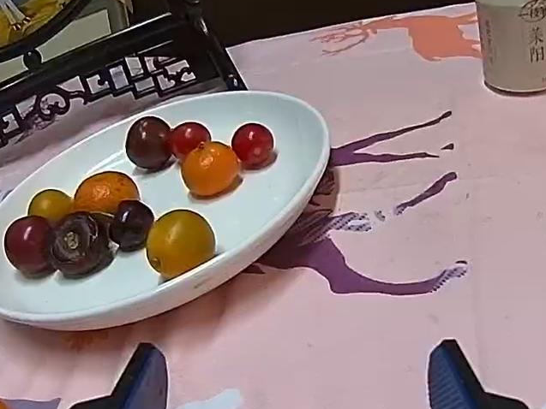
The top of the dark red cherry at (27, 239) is 4.2 cm above the table.
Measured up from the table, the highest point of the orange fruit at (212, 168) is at 3.3 cm.
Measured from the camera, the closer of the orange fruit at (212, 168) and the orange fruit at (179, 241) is the orange fruit at (179, 241).
